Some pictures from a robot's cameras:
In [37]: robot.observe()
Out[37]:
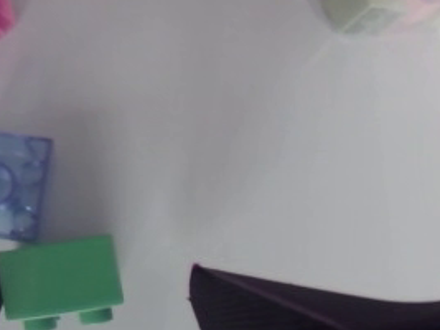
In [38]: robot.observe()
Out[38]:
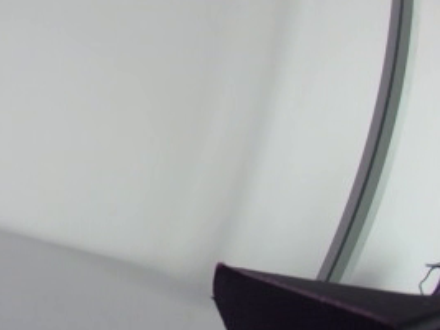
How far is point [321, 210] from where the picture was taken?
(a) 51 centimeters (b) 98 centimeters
(b) 98 centimeters
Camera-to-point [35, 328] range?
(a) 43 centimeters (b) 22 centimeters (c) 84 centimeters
(a) 43 centimeters
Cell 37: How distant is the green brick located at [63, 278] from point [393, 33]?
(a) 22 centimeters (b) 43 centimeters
(a) 22 centimeters
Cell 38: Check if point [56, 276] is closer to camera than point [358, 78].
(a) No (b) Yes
(b) Yes
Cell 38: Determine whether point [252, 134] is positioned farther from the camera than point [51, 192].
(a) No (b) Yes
(b) Yes
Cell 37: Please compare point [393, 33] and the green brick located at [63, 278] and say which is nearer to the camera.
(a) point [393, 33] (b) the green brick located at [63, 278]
(b) the green brick located at [63, 278]
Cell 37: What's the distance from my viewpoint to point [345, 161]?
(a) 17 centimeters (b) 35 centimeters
(a) 17 centimeters
